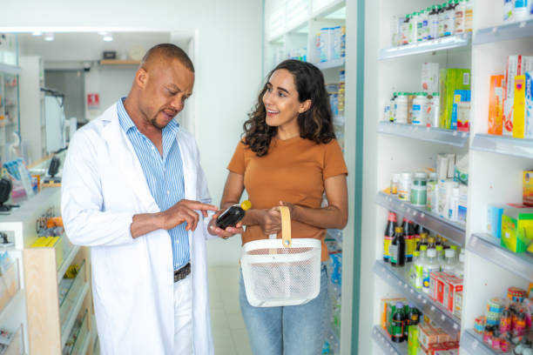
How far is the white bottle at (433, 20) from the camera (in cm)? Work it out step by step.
Edges: (434, 5), (432, 38)
True size ≈ 14.8 cm
Size in pixels = √((434 - 432)² + (38 - 5)²) = 33 px
Focal length ≈ 540 px
Depth = focal length · true size / size in pixels = 540 · 14.8 / 33 = 242.2 cm
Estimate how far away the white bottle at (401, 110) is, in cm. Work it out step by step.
Edges: (401, 92), (401, 123)
True size ≈ 15.2 cm
Size in pixels = 123 - 92 = 31 px
Depth = focal length · true size / size in pixels = 540 · 15.2 / 31 = 264.8 cm
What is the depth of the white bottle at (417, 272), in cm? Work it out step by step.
Edges: (418, 250), (416, 288)
True size ≈ 17.8 cm
Size in pixels = √((418 - 416)² + (288 - 250)²) = 38 px
Depth = focal length · true size / size in pixels = 540 · 17.8 / 38 = 252.9 cm
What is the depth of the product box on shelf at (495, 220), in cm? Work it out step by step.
Edges: (499, 205), (495, 238)
True size ≈ 12.0 cm
Size in pixels = √((499 - 495)² + (238 - 205)²) = 33 px
Depth = focal length · true size / size in pixels = 540 · 12.0 / 33 = 196.4 cm
